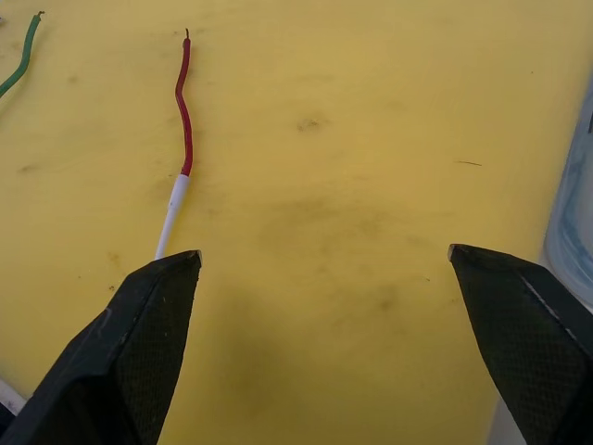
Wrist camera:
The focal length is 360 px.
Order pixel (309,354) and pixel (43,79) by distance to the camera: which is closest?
pixel (309,354)

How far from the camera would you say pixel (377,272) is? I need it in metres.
approx. 0.119 m

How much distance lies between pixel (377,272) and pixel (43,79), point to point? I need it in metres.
approx. 0.199 m

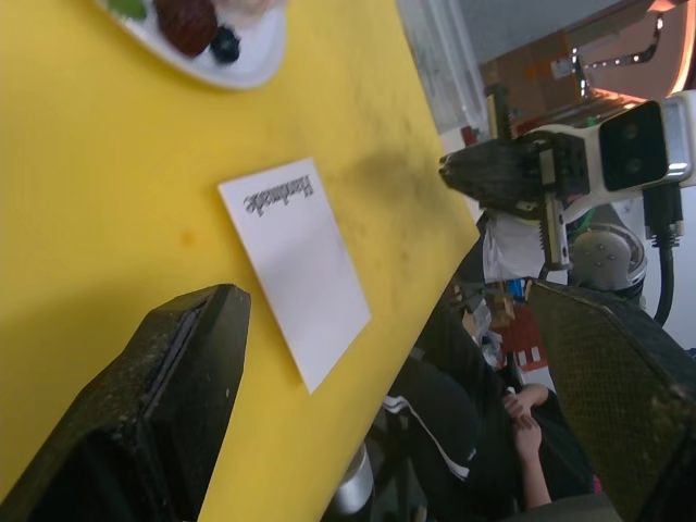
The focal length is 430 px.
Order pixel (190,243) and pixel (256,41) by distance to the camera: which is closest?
pixel (190,243)

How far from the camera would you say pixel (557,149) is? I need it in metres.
approx. 0.252 m

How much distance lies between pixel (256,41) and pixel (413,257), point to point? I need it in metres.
approx. 0.181 m

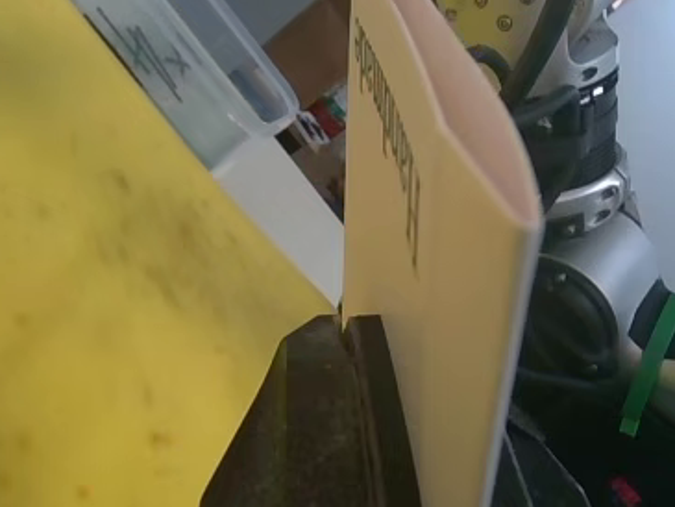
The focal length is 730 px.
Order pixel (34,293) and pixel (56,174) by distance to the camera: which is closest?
pixel (34,293)

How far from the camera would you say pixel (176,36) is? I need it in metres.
approx. 0.430 m

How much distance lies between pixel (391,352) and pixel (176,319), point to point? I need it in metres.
approx. 0.245 m

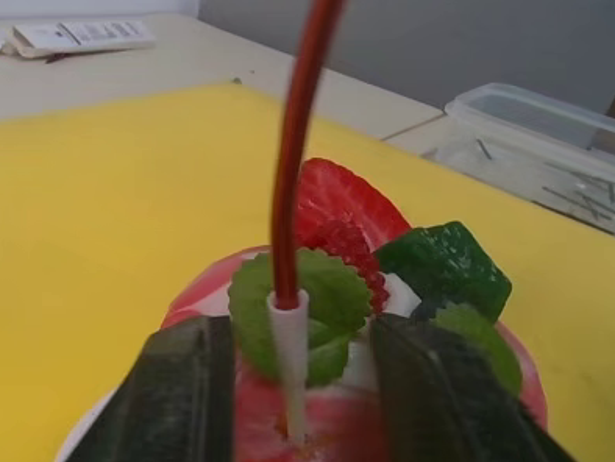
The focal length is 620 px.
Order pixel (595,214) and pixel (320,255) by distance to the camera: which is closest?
pixel (320,255)

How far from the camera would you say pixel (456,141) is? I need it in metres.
approx. 0.483 m

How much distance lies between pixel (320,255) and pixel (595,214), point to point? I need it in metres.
approx. 0.404 m

